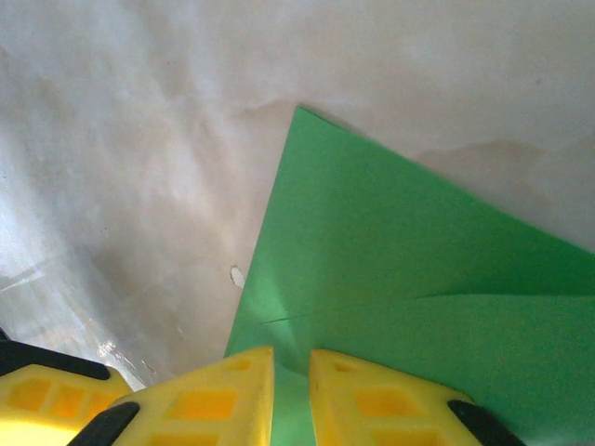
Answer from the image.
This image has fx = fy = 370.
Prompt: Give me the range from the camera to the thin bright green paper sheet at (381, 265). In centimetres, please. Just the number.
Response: 7.2

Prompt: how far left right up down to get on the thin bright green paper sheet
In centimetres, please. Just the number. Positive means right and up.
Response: +1.6, +3.4

